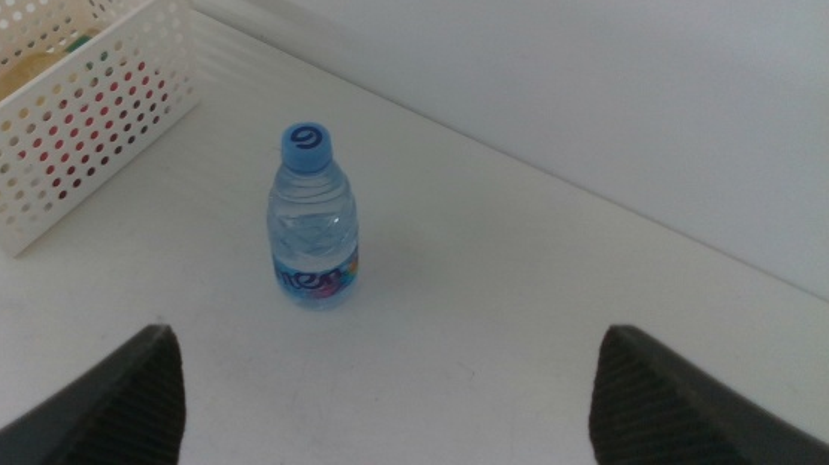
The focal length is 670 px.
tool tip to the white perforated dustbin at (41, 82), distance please Distance from the claw tips to the white perforated dustbin at (41, 82) is estimated at 17 inches.
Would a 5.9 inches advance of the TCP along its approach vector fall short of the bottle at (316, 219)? yep
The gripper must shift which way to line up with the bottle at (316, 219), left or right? To grasp the bottle at (316, 219), the jaws have to slide left.
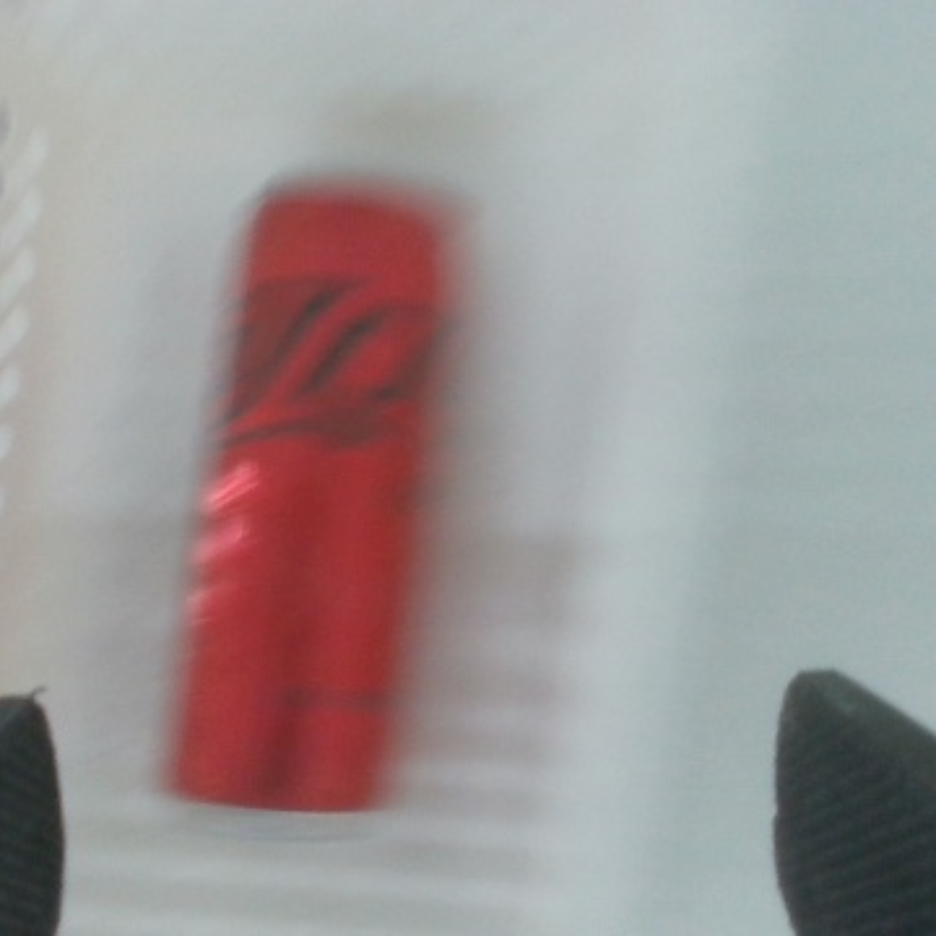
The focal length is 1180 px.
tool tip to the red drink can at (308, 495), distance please Distance from the claw tips to the red drink can at (308, 495) is estimated at 5 inches.
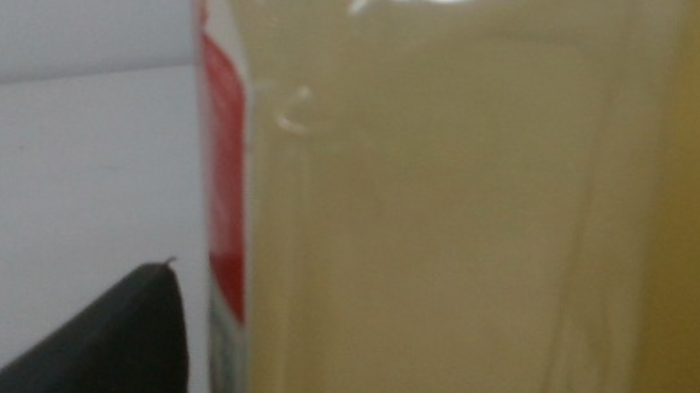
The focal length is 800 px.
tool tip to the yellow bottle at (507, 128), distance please Distance from the claw tips to the yellow bottle at (507, 128) is estimated at 7 inches.
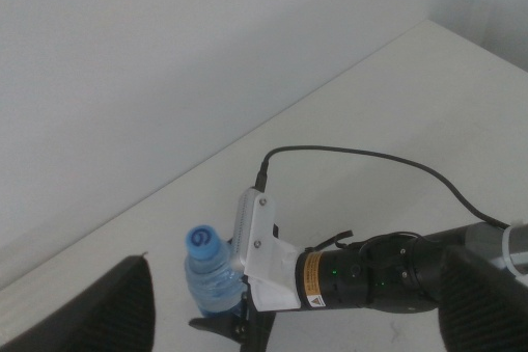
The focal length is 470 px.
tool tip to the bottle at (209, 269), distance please Distance from the claw tips to the bottle at (209, 269) is estimated at 13 inches.
